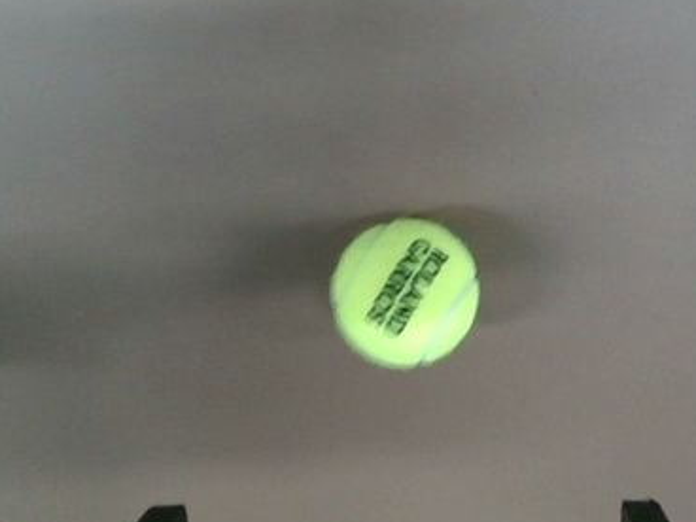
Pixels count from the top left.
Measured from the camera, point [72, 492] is 49.3 centimeters away.
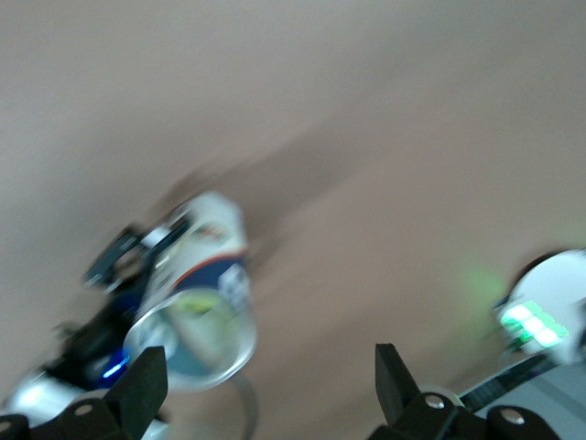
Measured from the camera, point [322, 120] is 39.3 centimeters away.
